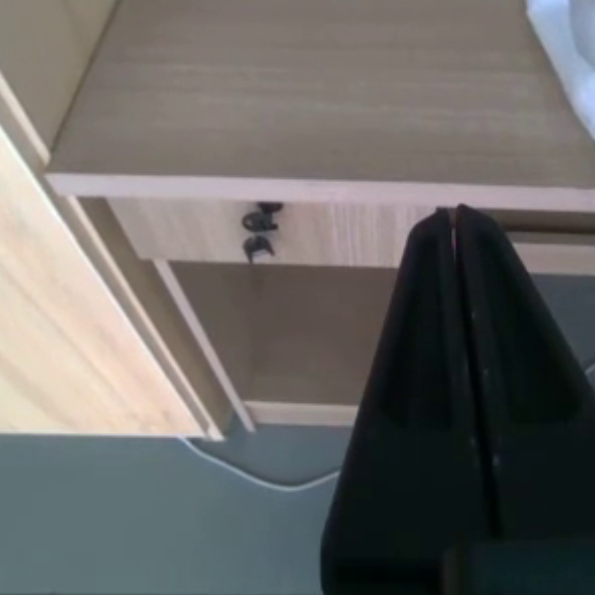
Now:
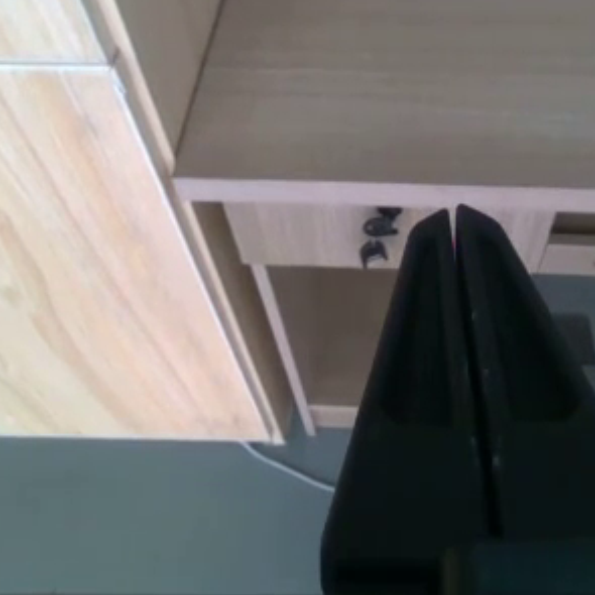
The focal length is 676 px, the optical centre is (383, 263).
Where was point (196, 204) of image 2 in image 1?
[82, 199]
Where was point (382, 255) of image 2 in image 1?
[267, 250]
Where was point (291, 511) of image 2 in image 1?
[228, 508]
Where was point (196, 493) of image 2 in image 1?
[134, 490]
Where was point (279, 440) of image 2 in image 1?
[217, 436]
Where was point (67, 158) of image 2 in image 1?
out of view
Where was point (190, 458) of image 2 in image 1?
[130, 456]
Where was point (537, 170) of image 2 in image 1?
[408, 163]
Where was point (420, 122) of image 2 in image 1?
[298, 116]
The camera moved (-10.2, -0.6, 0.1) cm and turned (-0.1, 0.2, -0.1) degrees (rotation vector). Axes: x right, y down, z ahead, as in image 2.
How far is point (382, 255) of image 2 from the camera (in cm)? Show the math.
Match in image 1: (267, 250)
Lens distortion: small
Without the rotation = (267, 250) rotated by (0.1, -0.2, 0.1) degrees = (265, 249)
Shift in x = 265 - 382 = -117 px
Pixels from centre = 265 - 383 = -118 px
Depth = (focal length × move right - pixels from centre × move ahead) / shift = (676 × (-10.2) - (-118) × 0.1) / (-117) = (-6895.2 - (-11.8)) / (-117) = -6883.4 / (-117) = 58.8 cm
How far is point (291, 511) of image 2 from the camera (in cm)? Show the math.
Match in image 1: (228, 508)
Lens distortion: small
Without the rotation = (228, 508) rotated by (0.1, -0.2, 0.1) degrees = (225, 507)
Shift in x = 225 - 291 = -66 px
Pixels from centre = 225 - 383 = -158 px
Depth = (focal length × move right - pixels from centre × move ahead) / shift = (676 × (-10.2) - (-158) × 0.1) / (-66) = (-6895.2 - (-15.8)) / (-66) = -6879.4 / (-66) = 104.2 cm
